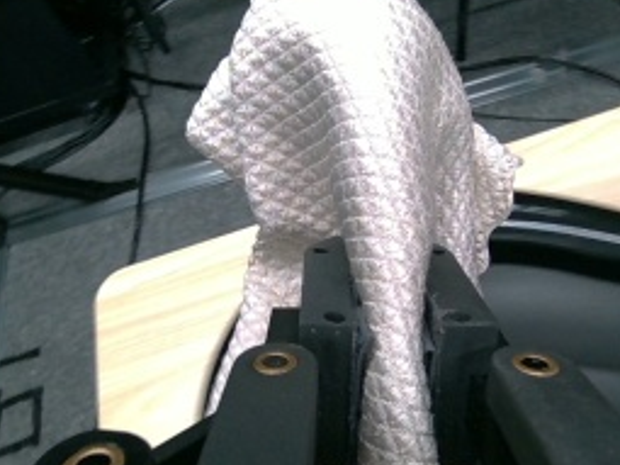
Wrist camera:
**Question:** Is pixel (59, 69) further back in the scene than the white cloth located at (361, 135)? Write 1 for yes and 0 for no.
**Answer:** 1

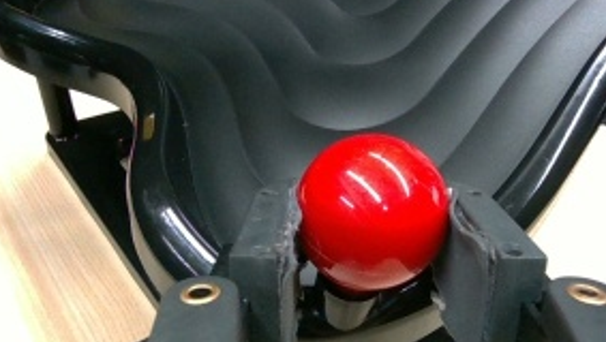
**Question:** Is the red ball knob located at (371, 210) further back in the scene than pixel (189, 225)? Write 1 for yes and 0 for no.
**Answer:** 0

